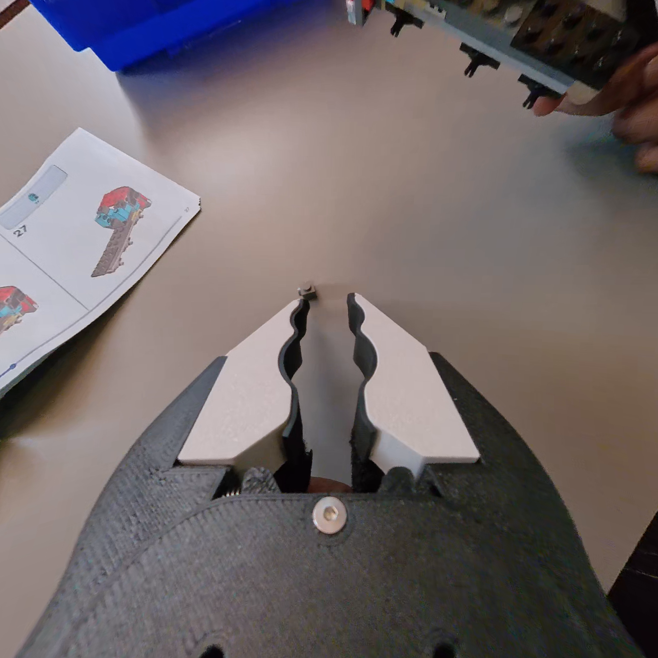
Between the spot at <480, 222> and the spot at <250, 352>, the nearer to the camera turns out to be the spot at <250, 352>.
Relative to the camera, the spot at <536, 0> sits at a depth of 3.4 in.
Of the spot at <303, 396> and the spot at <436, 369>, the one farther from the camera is the spot at <303, 396>.
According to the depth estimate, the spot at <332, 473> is 5.6 in from the camera.
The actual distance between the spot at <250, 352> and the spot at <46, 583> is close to 7.0 in.
